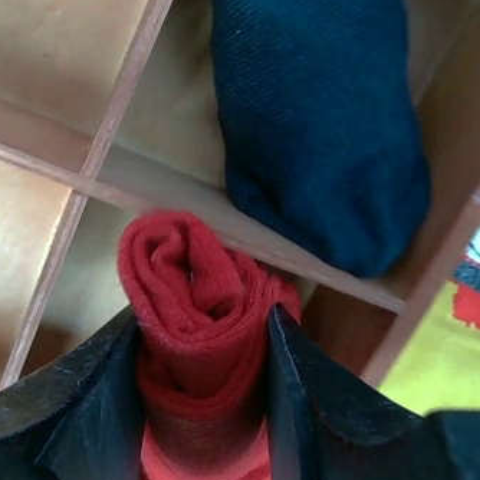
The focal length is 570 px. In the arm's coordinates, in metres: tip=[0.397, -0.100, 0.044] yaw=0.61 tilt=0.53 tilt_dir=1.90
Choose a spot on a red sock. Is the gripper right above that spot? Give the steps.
Red sock: at (201, 296)
Where the gripper would land: (207, 314)
Gap right in the image ~ -0.004 m
Gap up in the image ~ 0.017 m
Image right, in the arm's axes = (cos(yaw), sin(yaw)) = (cos(0.61), sin(0.61)) = (0.820, 0.573)
Image up, in the arm's axes = (-sin(yaw), cos(yaw)) = (-0.573, 0.820)
Move = gap right * image right + gap up * image up = -0.004 * (0.820, 0.573) + 0.017 * (-0.573, 0.820) = (-0.013, 0.012) m
Target = tip + move = (0.397, -0.100) + (-0.013, 0.012) = (0.384, -0.088) m
Length of the move = sqrt((-0.013)**2 + 0.012**2) = 0.018 m
Lined up (within 0.02 m)? 0.018 < 0.02, so yes
